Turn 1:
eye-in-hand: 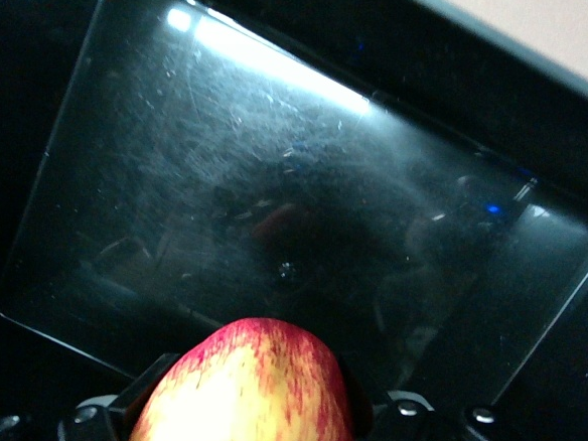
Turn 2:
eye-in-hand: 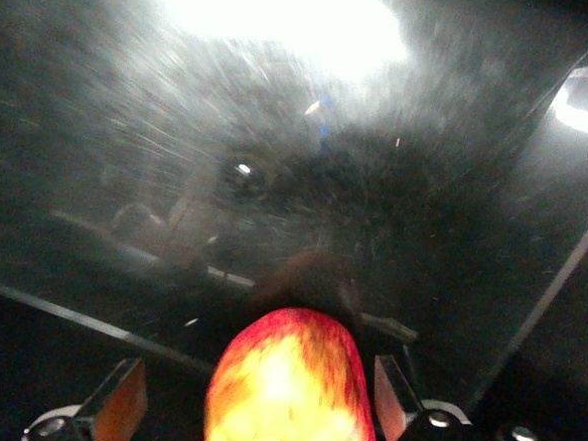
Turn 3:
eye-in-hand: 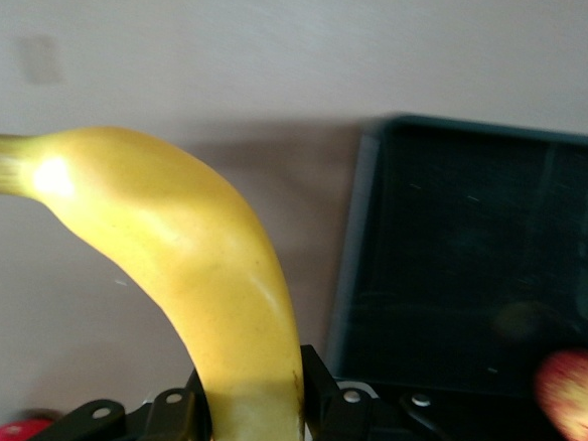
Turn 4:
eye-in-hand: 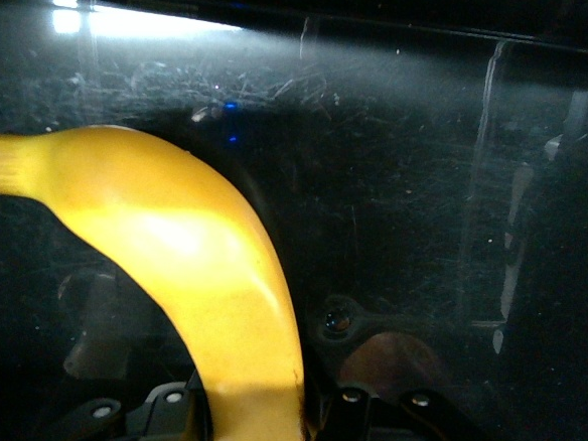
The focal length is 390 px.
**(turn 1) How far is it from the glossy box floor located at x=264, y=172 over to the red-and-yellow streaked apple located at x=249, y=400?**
It's about 5.4 inches.

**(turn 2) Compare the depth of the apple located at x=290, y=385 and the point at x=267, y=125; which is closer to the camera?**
The apple located at x=290, y=385.

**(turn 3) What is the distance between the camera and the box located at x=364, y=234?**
Somewhere near 11.7 inches.

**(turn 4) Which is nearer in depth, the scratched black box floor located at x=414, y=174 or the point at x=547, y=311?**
Going with the scratched black box floor located at x=414, y=174.

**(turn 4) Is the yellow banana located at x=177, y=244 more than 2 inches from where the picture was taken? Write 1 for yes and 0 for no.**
1

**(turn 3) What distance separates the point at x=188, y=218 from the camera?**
The camera is 4.1 inches from the point at x=188, y=218.

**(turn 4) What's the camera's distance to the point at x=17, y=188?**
It's 4.2 inches away.

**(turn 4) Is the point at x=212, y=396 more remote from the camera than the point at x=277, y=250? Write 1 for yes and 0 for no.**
0

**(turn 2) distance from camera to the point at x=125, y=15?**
That's 6.1 inches.

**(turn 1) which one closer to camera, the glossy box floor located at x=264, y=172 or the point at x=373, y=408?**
The point at x=373, y=408 is closer.

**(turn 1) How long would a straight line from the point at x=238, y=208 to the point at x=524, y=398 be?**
I'd say 7.6 inches.

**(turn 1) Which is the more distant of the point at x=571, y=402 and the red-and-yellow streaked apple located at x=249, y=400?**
The point at x=571, y=402 is the more distant one.

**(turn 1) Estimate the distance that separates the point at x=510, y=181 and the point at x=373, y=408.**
Roughly 6.0 inches in a straight line.

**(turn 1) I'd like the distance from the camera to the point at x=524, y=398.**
That's 8.7 inches.

